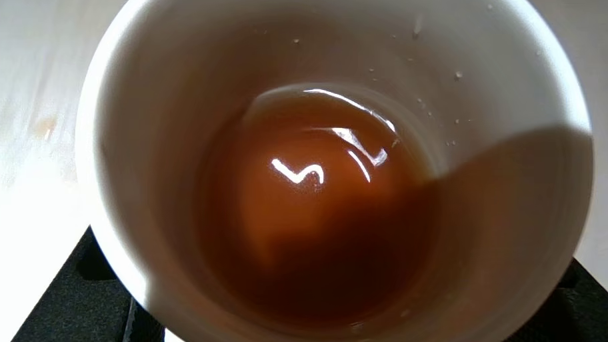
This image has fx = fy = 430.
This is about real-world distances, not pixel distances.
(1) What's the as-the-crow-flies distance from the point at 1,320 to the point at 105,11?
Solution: 0.169 meters.
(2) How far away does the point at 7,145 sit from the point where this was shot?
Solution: 0.209 meters.
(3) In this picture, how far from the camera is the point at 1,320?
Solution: 0.180 meters.
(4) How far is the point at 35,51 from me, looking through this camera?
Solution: 0.228 meters.
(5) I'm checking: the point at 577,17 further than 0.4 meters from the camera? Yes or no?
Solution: No.
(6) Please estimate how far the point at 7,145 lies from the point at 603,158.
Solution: 0.285 meters.
